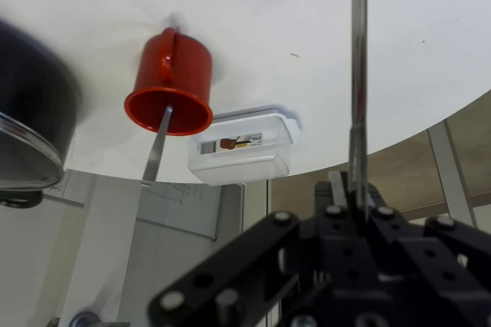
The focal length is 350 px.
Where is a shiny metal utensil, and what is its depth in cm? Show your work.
Pixel: (150, 174)
Opposite edges: (147, 186), (168, 105)
Size in pixels = √((168 - 147)² + (186 - 105)²) = 84 px
True size ≈ 9.7 cm
Distance = focal length · true size / size in pixels = 350 · 9.7 / 84 = 40.4 cm
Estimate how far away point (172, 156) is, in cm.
61.7
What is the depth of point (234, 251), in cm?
10.2
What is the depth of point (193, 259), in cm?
164.4
